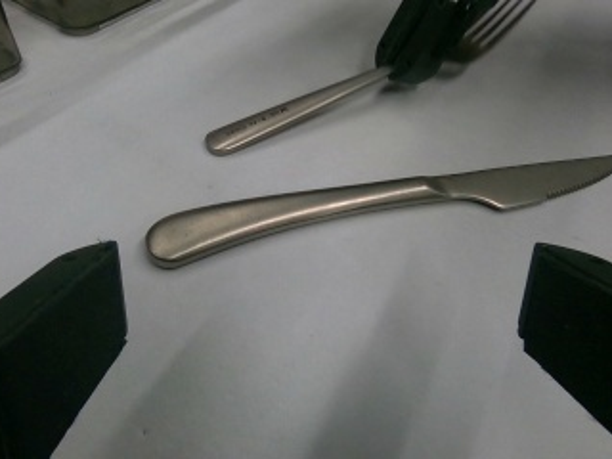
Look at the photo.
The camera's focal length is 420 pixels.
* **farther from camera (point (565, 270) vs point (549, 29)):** Point (549, 29).
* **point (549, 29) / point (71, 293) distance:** 345 millimetres.
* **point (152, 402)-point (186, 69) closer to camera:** Point (152, 402).
